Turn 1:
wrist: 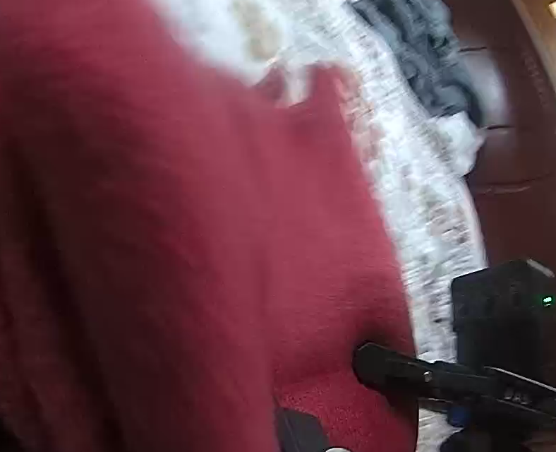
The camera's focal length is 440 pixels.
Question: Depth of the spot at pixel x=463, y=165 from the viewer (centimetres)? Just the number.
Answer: 113.6

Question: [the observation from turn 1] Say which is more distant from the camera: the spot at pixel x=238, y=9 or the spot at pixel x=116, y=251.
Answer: spot at pixel x=238, y=9

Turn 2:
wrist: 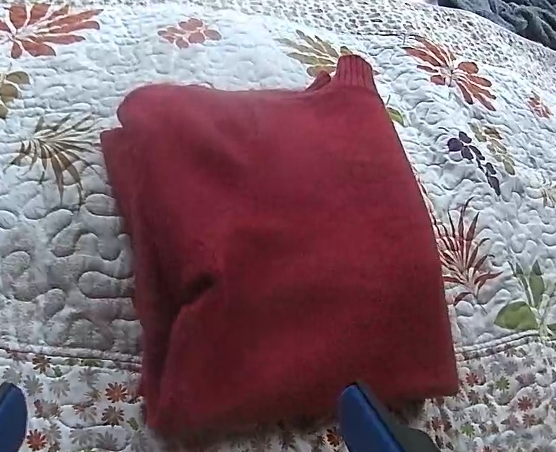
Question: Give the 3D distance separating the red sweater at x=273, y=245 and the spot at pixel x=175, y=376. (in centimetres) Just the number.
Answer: 10.4

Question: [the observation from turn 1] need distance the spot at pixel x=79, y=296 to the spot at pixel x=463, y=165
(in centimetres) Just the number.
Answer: 122.3

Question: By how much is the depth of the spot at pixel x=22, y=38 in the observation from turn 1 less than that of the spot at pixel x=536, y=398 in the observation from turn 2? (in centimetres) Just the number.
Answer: 25.2

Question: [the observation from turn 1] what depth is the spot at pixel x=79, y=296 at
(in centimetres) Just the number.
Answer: 6.4

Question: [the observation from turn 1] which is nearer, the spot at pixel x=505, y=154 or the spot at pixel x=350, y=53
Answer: spot at pixel x=350, y=53

